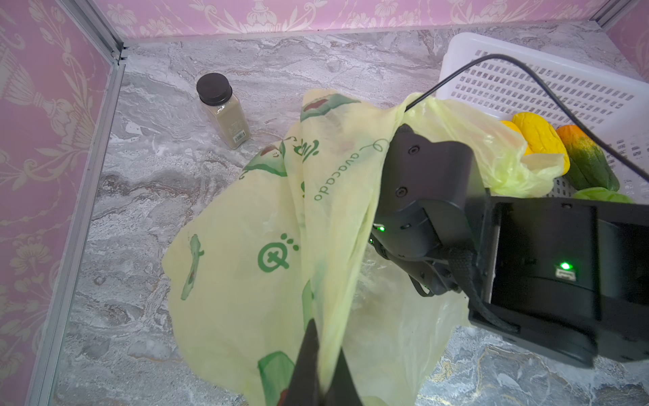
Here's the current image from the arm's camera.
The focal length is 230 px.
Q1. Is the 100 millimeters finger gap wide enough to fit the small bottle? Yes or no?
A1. Yes.

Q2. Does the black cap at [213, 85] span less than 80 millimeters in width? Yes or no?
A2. Yes.

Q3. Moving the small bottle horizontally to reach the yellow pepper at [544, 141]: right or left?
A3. Right.

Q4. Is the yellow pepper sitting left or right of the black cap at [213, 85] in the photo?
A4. Right.

